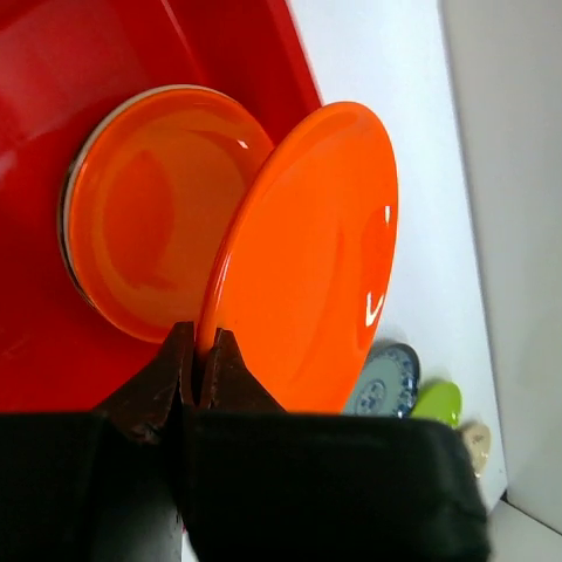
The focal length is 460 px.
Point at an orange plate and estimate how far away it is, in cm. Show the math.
Location: (162, 175)
Edges: (104, 314), (203, 87)
Size in the image = sqrt((203 - 104)^2 + (314 - 87)^2) = 248 px
Real size ≈ 13.4 cm
Depth = focal length * real size / size in the image = 460 * 13.4 / 248 = 24.9 cm
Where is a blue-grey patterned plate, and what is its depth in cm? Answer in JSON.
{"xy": [385, 391], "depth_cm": 52.7}
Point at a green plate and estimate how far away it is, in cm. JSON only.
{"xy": [440, 401], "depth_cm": 60.5}
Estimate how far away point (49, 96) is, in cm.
24.4
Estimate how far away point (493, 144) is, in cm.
46.9
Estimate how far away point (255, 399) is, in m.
0.09
